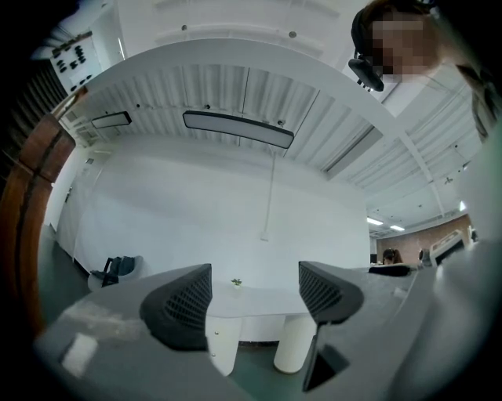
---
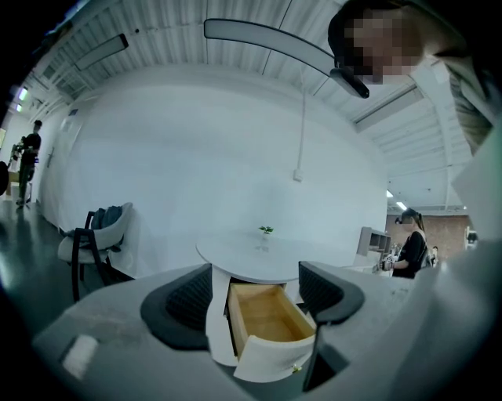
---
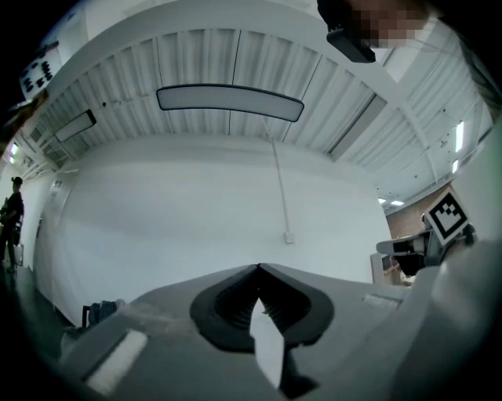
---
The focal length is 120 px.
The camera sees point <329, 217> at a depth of 1.11 m.
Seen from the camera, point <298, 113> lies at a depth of 0.81 m.
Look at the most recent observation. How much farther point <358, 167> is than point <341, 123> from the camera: 0.66 m.
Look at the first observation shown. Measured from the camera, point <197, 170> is 1.42 m away.
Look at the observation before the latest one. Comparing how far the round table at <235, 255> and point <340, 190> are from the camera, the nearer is the round table at <235, 255>.
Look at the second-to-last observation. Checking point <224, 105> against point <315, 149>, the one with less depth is point <224, 105>.
